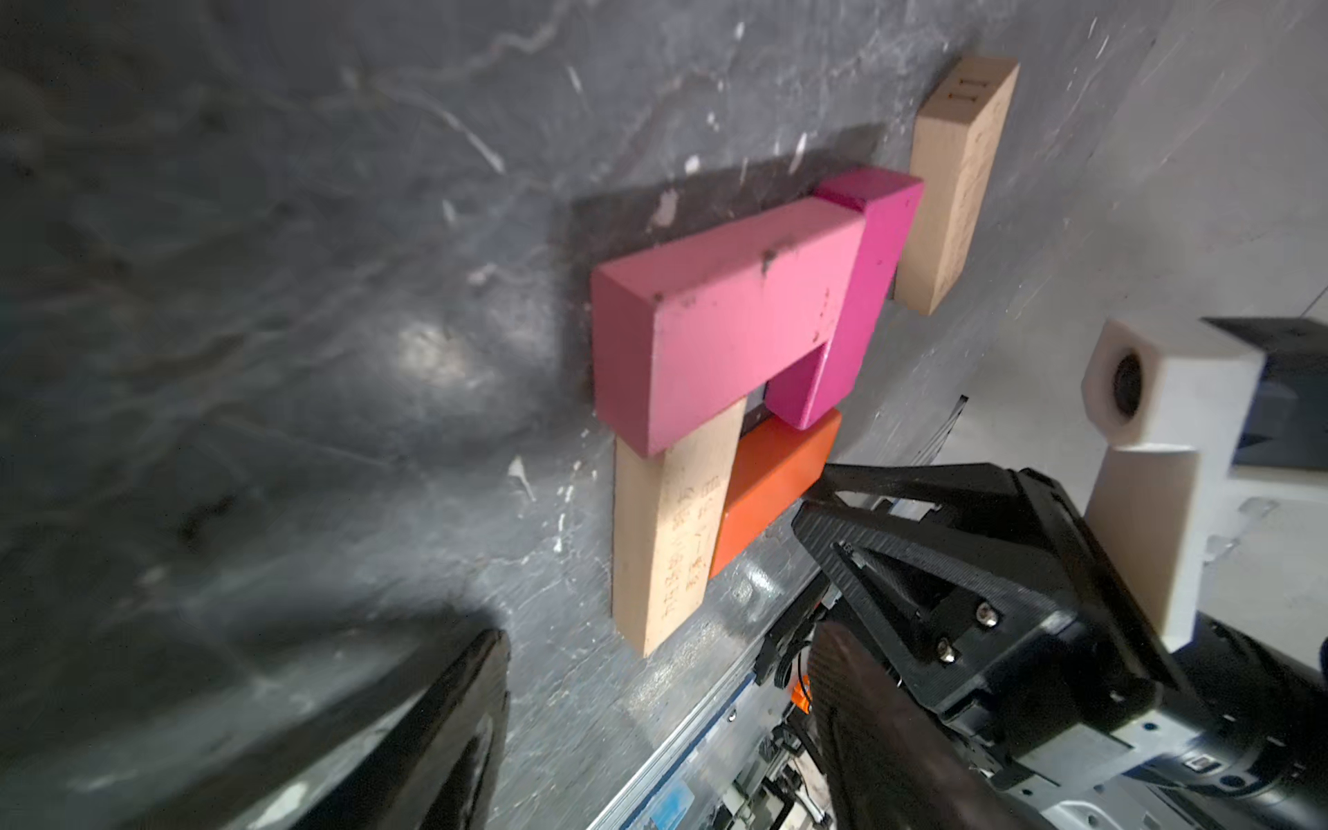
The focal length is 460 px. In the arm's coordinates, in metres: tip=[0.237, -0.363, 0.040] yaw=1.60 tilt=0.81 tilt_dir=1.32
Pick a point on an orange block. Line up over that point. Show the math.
Orange block: pixel (781, 454)
Spot straight below the gripper: (582, 570)
Gap right in the image ≈ 0.060 m
Gap up in the image ≈ 0.004 m
Image right, in the arm's axes = (cos(yaw), sin(yaw)) = (cos(1.60), sin(1.60)) = (-0.029, 1.000)
Image up, in the arm's axes = (-sin(yaw), cos(yaw)) = (-1.000, -0.029)
Move = gap right · image right + gap up · image up = 0.060 · (-0.029, 1.000) + 0.004 · (-1.000, -0.029) = (-0.006, 0.060) m
Target = tip + move = (0.237, -0.363) + (-0.006, 0.060) = (0.231, -0.303) m
Length of the move = √((-0.006)² + 0.060²) = 0.060 m
Lined up to begin with (within 0.02 m)? 0.060 ≥ 0.02, so no
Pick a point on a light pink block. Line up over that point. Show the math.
Light pink block: pixel (707, 309)
Spot straight below the gripper: (582, 570)
Gap right in the image ≈ 0.020 m
Gap up in the image ≈ 0.064 m
Image right, in the arm's axes = (cos(yaw), sin(yaw)) = (cos(1.60), sin(1.60)) = (-0.029, 1.000)
Image up, in the arm's axes = (-sin(yaw), cos(yaw)) = (-1.000, -0.029)
Move = gap right · image right + gap up · image up = 0.020 · (-0.029, 1.000) + 0.064 · (-1.000, -0.029) = (-0.065, 0.018) m
Target = tip + move = (0.237, -0.363) + (-0.065, 0.018) = (0.172, -0.345) m
Length of the move = √((-0.065)² + 0.018²) = 0.067 m
Lined up to begin with (within 0.02 m)? 0.067 ≥ 0.02, so no
